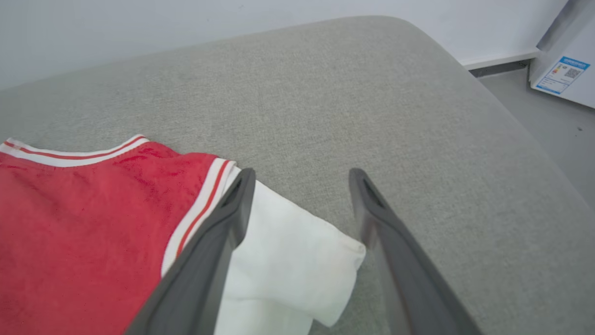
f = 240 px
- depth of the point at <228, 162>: 0.197 m
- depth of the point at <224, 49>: 0.323 m
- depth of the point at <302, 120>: 0.230 m
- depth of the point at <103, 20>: 0.418 m
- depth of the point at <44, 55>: 0.438 m
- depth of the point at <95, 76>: 0.313 m
